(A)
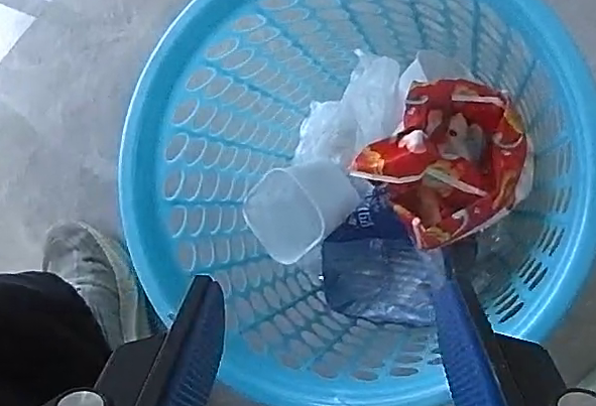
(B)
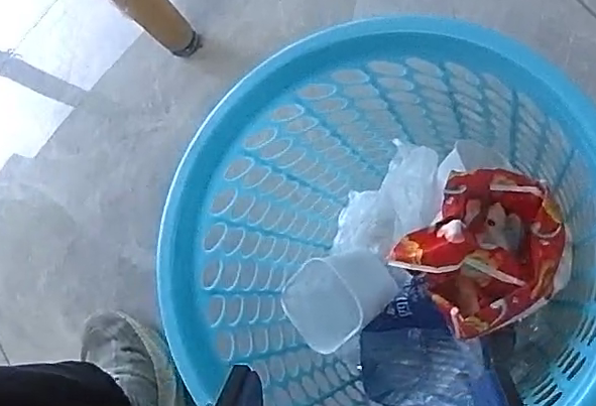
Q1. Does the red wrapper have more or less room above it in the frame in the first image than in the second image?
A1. Less.

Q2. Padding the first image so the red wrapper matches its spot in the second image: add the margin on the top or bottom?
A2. Top.

